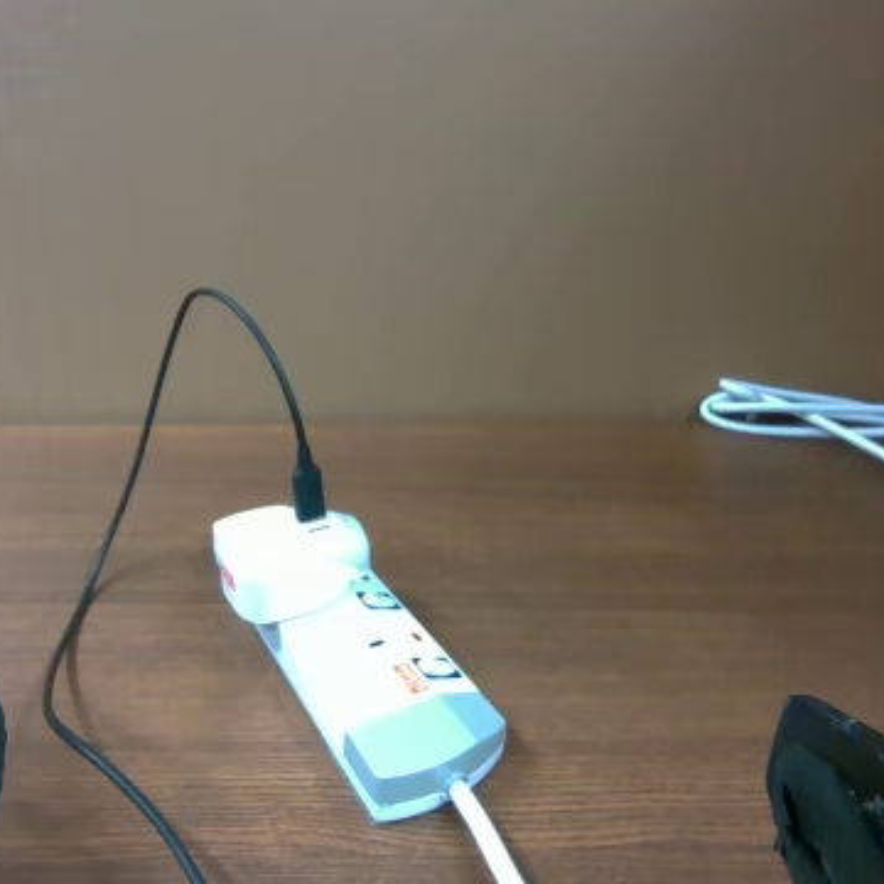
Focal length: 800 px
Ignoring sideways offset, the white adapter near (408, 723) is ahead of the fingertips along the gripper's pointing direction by 17.0cm.
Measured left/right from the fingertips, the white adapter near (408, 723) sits 0.7cm right.
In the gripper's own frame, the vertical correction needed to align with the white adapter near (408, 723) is 16.4cm down.
